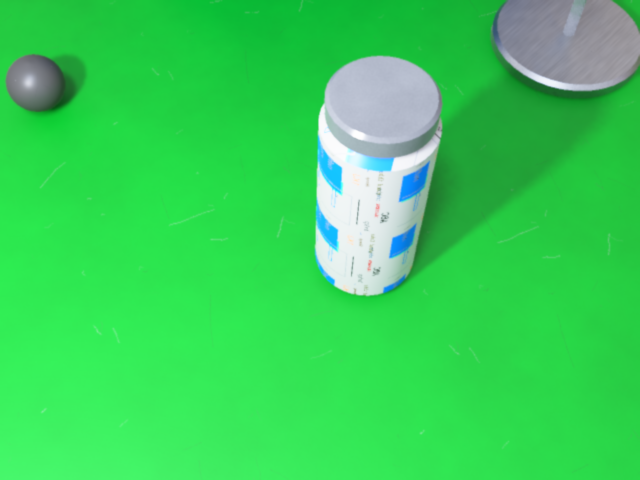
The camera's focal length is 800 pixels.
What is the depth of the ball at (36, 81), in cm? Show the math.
Actual span ≈ 3.8 cm
Opposite edges: (15, 102), (55, 63)
Span in the image = √((55 − 15)² + (102 − 63)²) = 56 px
Depth = focal length × actual span / span in the image = 800 × 3.8 / 56 = 54.3 cm
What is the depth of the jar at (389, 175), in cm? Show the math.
Actual span ≈ 5.9 cm
Opposite edges: (318, 173), (431, 177)
Span in the image = √((431 − 318)² + (177 − 173)²) = 113 px
Depth = focal length × actual span / span in the image = 800 × 5.9 / 113 = 41.8 cm
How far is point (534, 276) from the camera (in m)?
0.511
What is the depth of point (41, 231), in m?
0.522
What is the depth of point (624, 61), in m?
0.597
